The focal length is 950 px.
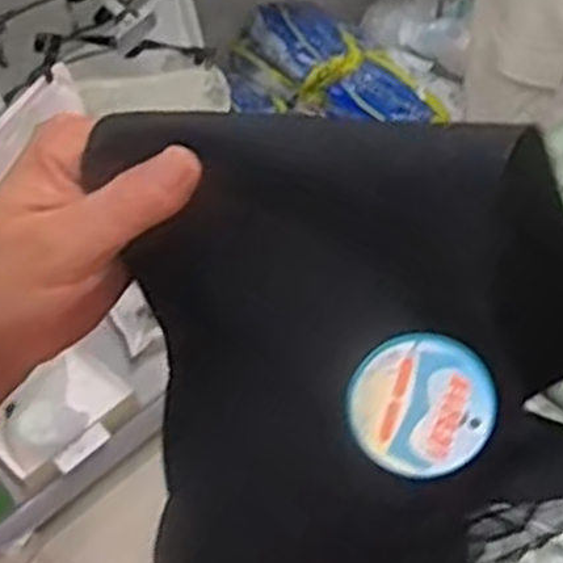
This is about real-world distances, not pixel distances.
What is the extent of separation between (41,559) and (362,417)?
1.52 m

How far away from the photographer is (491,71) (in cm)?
154.2

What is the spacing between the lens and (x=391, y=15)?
7.528ft

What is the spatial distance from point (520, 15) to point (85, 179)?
1238mm

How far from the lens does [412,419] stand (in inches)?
11.72

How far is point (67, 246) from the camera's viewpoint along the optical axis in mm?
313

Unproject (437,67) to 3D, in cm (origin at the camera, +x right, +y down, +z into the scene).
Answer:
(38.7, -53.1, 229.8)

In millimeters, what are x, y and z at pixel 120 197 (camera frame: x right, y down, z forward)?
(-50, -27, 308)

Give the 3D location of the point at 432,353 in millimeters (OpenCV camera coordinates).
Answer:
(47, 22, 293)

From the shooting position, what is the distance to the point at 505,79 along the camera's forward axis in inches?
59.04

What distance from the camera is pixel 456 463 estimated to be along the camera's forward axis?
297 millimetres

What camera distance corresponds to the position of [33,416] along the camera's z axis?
1.73 m

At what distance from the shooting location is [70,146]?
0.32 meters

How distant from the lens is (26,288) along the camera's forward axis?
319 millimetres
